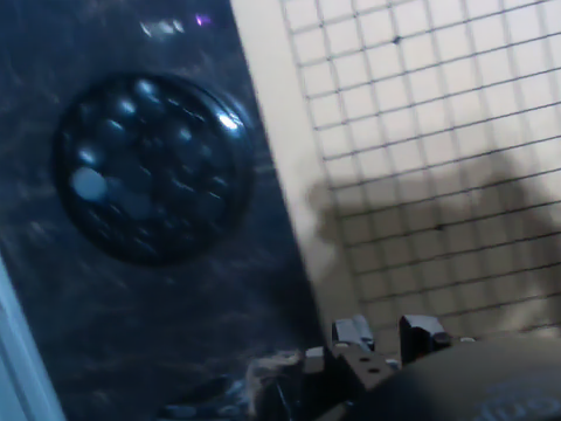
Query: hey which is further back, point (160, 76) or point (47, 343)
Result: Point (47, 343)
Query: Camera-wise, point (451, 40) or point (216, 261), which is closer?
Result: Point (451, 40)
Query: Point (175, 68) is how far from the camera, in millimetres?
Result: ~389 millimetres
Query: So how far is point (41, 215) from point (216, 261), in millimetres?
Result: ~145 millimetres
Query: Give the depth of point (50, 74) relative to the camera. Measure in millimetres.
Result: ~402 millimetres
